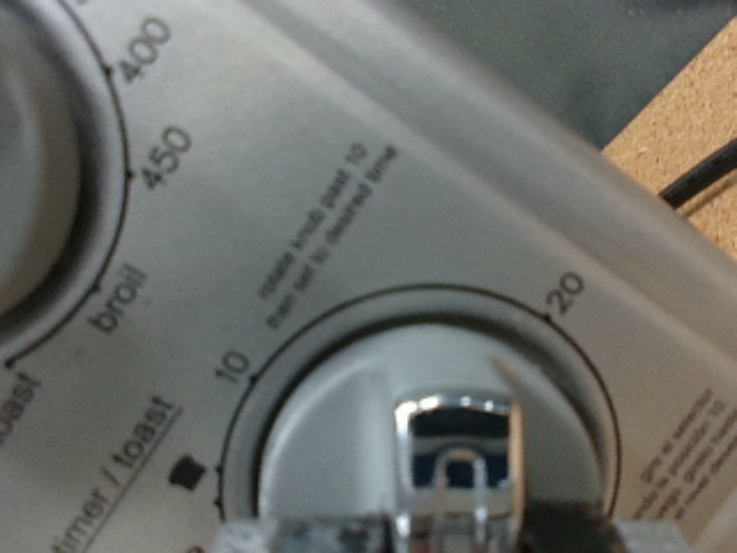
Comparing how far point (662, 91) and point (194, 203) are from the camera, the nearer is point (194, 203).
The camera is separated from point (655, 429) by three inches.
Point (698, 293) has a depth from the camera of three inches.
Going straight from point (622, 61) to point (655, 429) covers eleven inches.
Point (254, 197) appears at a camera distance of three inches.
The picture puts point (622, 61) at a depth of thirteen inches.
